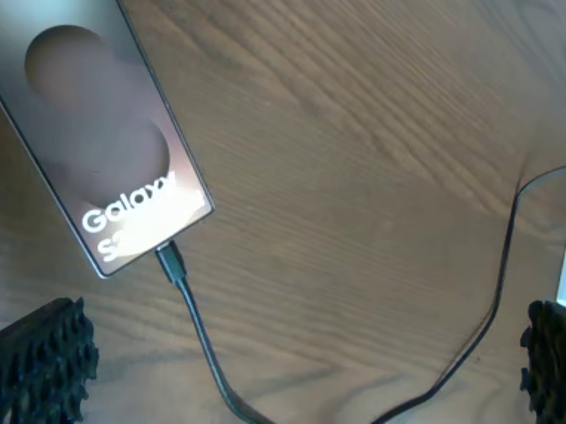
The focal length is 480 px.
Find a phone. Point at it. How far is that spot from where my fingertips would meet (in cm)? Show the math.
Where the fingertips would meet: at (313, 328), depth ≈ 9.5 cm
Phone: at (42, 24), depth ≈ 24.2 cm
Forward = object depth - fingertip depth = 24.2 - 9.5 = 14.7 cm
Right of the fingertips ≈ -13.9 cm
Down from the fingertips ≈ -10.1 cm
Straight-line distance = √(forward² + right² + down²) = √(14.7² + (-13.9)² + (-10.1)²) = 22.6 cm
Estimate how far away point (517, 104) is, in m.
0.569
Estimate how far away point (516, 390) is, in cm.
59.2
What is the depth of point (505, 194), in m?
0.559
